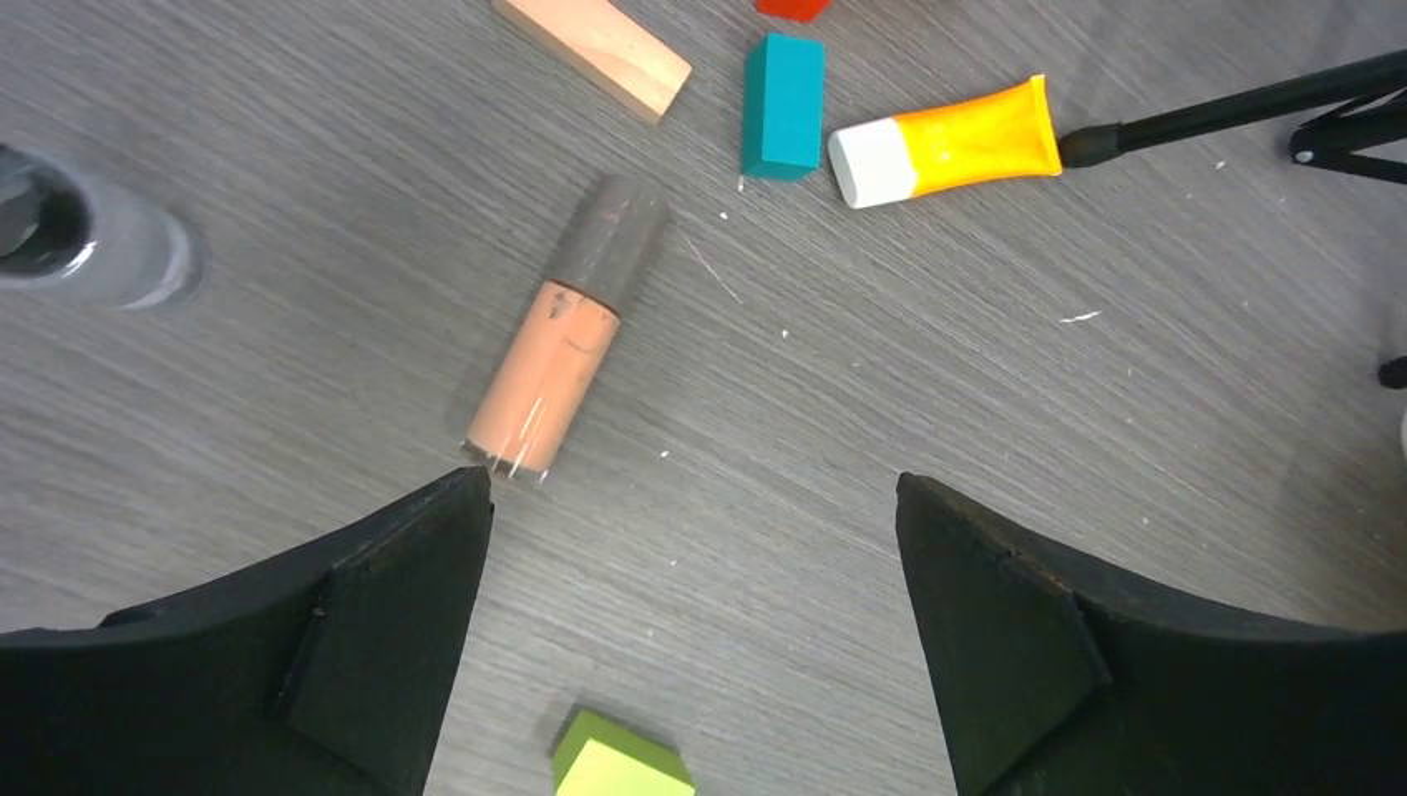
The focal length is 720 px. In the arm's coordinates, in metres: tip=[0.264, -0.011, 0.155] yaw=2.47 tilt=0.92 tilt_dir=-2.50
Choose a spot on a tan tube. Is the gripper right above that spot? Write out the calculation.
Tan tube: pixel (555, 340)
Where the gripper would land: (584, 451)
Offset right in the image ~ -0.016 m
Offset up in the image ~ 0.041 m
Image right, in the arm's axes = (cos(yaw), sin(yaw)) = (cos(2.47), sin(2.47)) = (-0.783, 0.622)
Image up, in the arm's axes = (-sin(yaw), cos(yaw)) = (-0.622, -0.783)
Move = offset right * image right + offset up * image up = -0.016 * (-0.783, 0.622) + 0.041 * (-0.622, -0.783) = (-0.013, -0.042) m
New position = tip + move = (0.264, -0.011) + (-0.013, -0.042) = (0.251, -0.053) m
Distance to move = sqrt((-0.013)**2 + (-0.042)**2) = 0.044 m
Lined up (within 0.02 m)? 0.044 >= 0.02, so no
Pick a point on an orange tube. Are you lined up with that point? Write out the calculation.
Orange tube: pixel (948, 140)
Where the gripper would land: (584, 451)
Offset right in the image ~ 0.150 m
Offset up in the image ~ 0.131 m
Image right, in the arm's axes = (cos(yaw), sin(yaw)) = (cos(2.47), sin(2.47)) = (-0.783, 0.622)
Image up, in the arm's axes = (-sin(yaw), cos(yaw)) = (-0.622, -0.783)
Move = offset right * image right + offset up * image up = 0.150 * (-0.783, 0.622) + 0.131 * (-0.622, -0.783) = (-0.199, -0.009) m
New position = tip + move = (0.264, -0.011) + (-0.199, -0.009) = (0.065, -0.020) m
Distance to move = sqrt((-0.199)**2 + (-0.009)**2) = 0.199 m
Lined up (within 0.02 m)? 0.199 >= 0.02, so no
